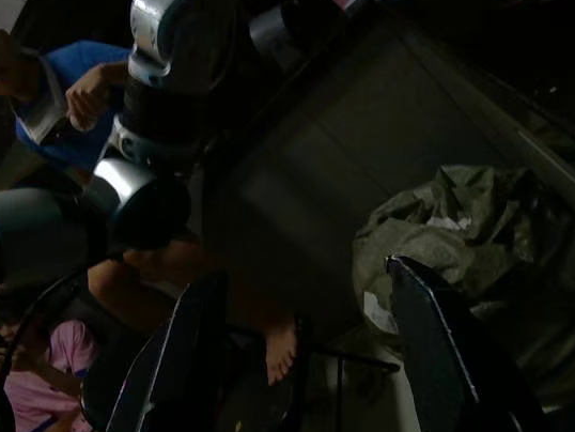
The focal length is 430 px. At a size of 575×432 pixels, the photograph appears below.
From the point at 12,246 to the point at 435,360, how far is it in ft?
0.843

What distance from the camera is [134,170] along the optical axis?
0.993 ft

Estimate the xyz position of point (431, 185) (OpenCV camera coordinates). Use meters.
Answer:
(0.365, -0.079, 1.105)

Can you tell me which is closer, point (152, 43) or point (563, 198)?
point (152, 43)

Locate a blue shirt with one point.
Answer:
(52, 98)

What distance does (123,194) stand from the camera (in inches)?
11.52

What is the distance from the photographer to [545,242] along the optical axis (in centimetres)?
84.8

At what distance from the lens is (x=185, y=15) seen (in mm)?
254

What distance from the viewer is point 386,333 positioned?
38.83 inches

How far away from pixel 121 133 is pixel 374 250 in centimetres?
80.3

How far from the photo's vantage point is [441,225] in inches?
36.39

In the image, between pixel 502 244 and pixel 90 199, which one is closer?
pixel 90 199

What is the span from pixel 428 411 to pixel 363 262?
991 millimetres

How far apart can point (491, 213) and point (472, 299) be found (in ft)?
0.569

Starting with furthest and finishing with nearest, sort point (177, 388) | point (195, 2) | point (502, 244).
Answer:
point (502, 244) → point (195, 2) → point (177, 388)

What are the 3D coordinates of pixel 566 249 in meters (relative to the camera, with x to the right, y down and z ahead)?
(0.541, 0.065, 0.848)

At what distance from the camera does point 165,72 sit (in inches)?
10.66

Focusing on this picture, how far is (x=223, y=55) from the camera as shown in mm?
278
